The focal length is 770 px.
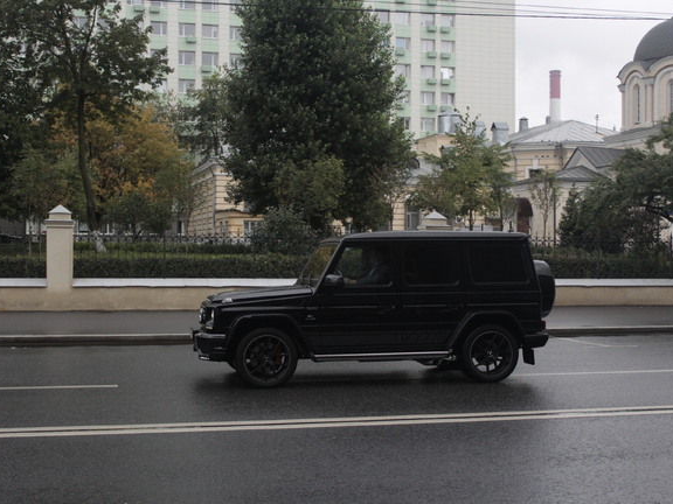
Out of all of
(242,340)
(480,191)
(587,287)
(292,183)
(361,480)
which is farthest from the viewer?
(480,191)

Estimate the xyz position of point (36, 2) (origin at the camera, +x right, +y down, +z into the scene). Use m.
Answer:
(-10.77, -8.97, 27.51)

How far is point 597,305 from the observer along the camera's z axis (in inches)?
885

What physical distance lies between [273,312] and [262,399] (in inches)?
45.6

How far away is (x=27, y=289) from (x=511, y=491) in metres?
16.2

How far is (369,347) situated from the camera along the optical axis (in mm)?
9838

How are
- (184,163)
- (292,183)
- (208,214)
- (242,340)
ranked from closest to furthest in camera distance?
(242,340)
(292,183)
(184,163)
(208,214)

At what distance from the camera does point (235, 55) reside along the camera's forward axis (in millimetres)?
74022

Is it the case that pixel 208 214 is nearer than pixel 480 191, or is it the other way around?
pixel 480 191

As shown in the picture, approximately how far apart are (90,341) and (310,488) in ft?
32.6

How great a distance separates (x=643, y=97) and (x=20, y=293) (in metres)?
47.1

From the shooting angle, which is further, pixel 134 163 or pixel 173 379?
pixel 134 163

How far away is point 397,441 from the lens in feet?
23.0

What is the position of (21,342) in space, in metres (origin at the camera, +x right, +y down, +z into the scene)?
(-5.89, 1.69, 14.30)

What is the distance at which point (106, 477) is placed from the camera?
5809 millimetres

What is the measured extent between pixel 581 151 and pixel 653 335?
4155 cm

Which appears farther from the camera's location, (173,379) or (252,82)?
(252,82)

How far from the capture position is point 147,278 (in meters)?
20.3

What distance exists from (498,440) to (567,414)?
149 centimetres

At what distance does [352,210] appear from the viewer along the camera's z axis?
33.0m

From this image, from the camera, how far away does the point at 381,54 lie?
109ft

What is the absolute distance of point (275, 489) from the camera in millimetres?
5579

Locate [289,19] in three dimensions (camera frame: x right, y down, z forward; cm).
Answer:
(-189, -929, 3069)
